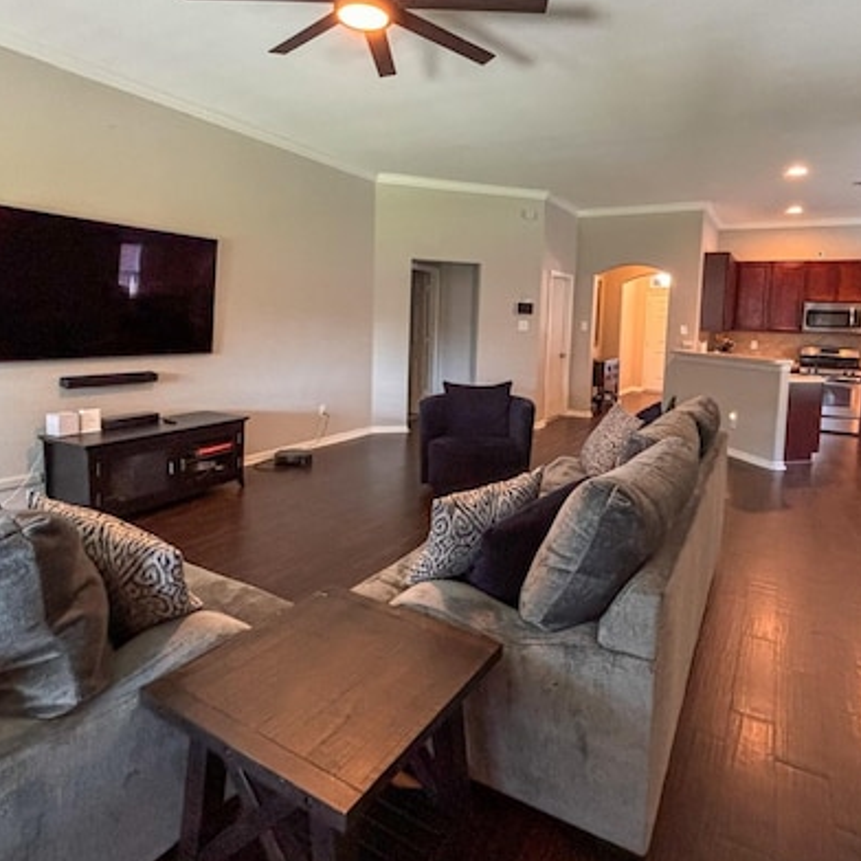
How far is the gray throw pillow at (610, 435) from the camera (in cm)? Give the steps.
Endpoints: (631, 412), (585, 474)
True span ≈ 36.0 cm
Apparent span = √((631 − 585)² + (474 − 412)²) = 77 px
Focal length ≈ 580 px
Depth = focal length × true span ÷ apparent span = 580 × 36.0 ÷ 77 = 271.2 cm
